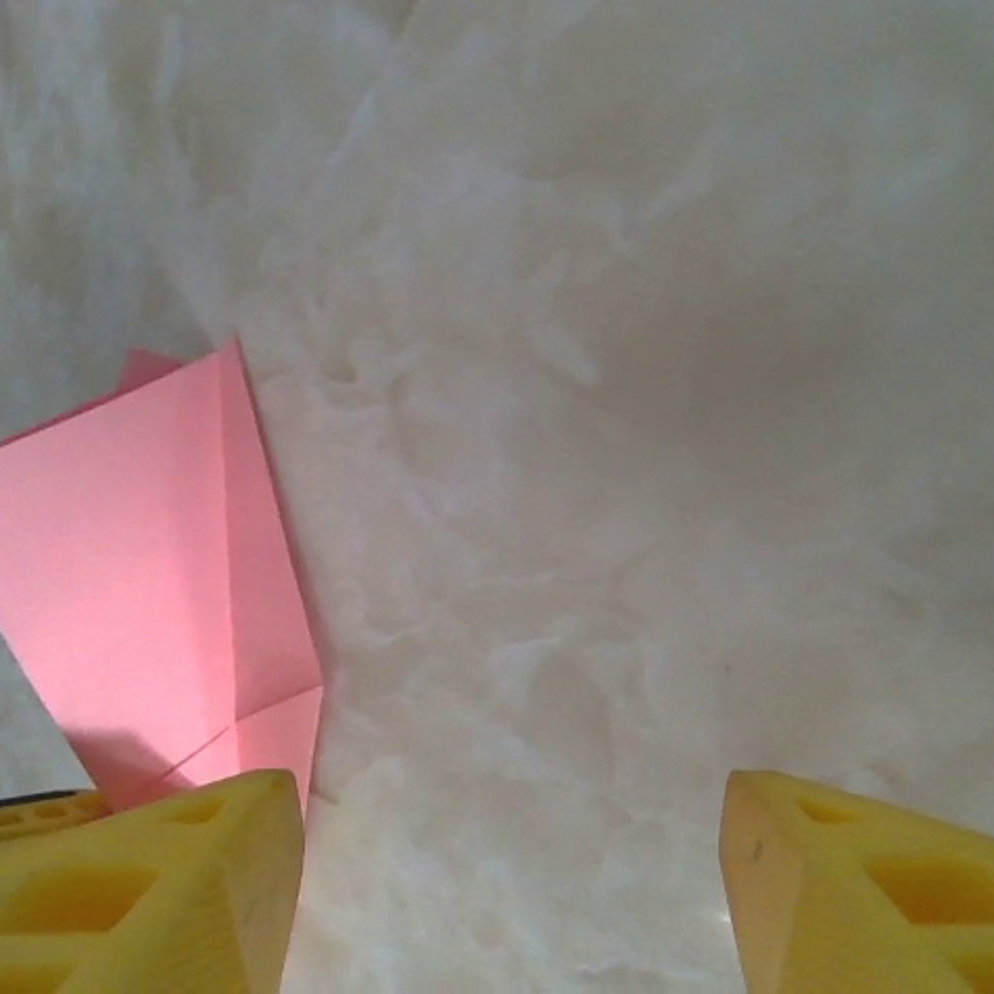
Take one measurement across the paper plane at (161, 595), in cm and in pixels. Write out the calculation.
True span ≈ 8.0 cm
Edges: (5, 636), (294, 561)
Apparent span = √((294 - 5)² + (636 - 561)²) = 299 px
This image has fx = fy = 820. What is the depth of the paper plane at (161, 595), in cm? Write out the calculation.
Distance from the camera = focal length · true span / apparent span = 820 · 8.0 / 299 = 21.9 cm
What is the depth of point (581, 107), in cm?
14.6
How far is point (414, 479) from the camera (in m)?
0.184
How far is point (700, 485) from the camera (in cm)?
13.7
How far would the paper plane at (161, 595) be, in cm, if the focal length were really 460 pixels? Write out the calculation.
Distance from the camera = focal length · true span / apparent span = 460 · 8.0 / 299 = 12.3 cm
